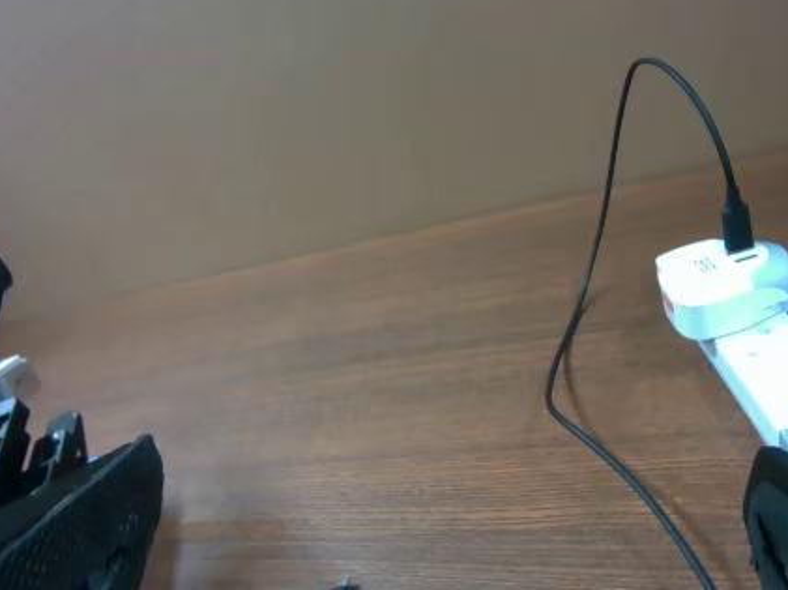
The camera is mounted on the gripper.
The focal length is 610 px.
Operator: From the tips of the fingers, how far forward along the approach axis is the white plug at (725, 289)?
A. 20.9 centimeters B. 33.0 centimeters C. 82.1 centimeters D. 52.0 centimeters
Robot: A.
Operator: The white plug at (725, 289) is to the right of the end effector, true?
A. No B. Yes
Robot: B.
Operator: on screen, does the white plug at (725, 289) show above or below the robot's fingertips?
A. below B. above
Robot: B.
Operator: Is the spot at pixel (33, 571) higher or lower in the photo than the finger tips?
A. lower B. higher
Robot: A.
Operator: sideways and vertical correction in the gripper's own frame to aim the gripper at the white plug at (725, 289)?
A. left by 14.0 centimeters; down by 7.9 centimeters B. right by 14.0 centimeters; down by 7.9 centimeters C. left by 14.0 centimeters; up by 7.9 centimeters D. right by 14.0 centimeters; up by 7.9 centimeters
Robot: B.
